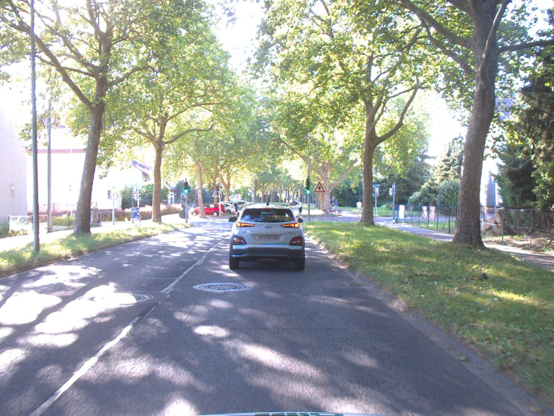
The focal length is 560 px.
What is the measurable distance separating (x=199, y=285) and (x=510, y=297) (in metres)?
5.52

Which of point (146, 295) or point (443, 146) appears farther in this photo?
point (443, 146)

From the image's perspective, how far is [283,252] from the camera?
12.7 m

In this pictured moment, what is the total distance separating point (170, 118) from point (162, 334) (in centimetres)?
3655

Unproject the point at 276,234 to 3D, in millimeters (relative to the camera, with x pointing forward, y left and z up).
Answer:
(12777, 24, -574)

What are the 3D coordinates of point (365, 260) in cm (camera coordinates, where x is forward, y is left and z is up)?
(1400, -220, -124)

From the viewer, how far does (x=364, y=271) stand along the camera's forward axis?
12252mm

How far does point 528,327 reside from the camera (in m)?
6.40

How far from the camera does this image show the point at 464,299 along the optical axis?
827 centimetres

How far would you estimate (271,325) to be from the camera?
7.20 m

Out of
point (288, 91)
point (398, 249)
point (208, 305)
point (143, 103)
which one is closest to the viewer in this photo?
point (208, 305)

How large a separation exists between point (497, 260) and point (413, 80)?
48.4 feet

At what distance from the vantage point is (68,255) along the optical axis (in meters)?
15.7

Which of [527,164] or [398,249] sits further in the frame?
[527,164]

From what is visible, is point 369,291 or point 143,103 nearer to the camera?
point 369,291

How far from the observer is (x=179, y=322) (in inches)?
293

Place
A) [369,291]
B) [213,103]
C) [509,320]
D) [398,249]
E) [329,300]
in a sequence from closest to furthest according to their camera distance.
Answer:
[509,320]
[329,300]
[369,291]
[398,249]
[213,103]

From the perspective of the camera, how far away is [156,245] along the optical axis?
2085 centimetres

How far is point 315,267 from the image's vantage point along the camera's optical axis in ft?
46.0

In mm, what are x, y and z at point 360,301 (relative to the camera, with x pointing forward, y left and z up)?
(9093, -1362, -1450)

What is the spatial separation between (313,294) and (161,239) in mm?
16144

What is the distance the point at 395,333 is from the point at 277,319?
164 cm

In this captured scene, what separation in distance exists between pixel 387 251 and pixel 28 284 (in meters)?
9.45
